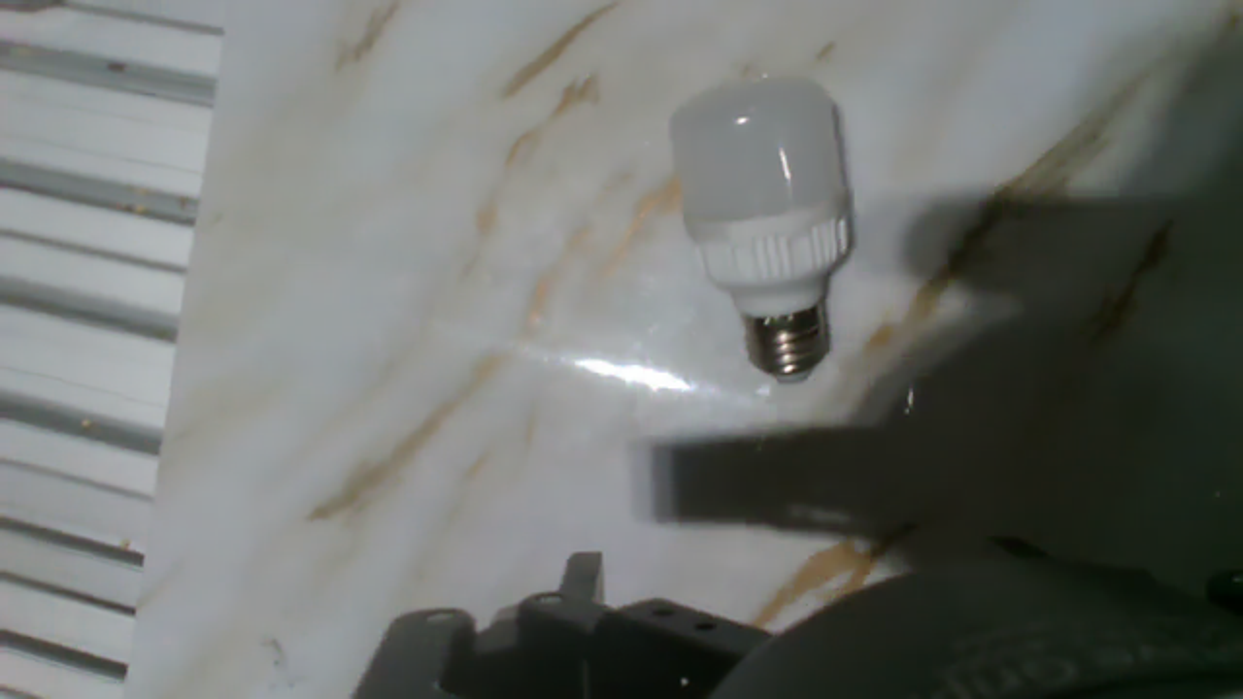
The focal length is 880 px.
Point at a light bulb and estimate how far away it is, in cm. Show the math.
Position in the image: (752, 133)
Opposite edges: (746, 83), (794, 380)
Size in the image = sqrt((794 - 746)^2 + (380 - 83)^2) = 301 px
Actual size ≈ 9.1 cm
Depth = focal length * actual size / size in the image = 880 * 9.1 / 301 = 26.6 cm
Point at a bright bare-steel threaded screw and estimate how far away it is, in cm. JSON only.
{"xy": [787, 338], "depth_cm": 27.1}
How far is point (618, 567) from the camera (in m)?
0.309
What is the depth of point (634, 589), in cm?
30.9
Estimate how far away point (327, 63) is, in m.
0.314
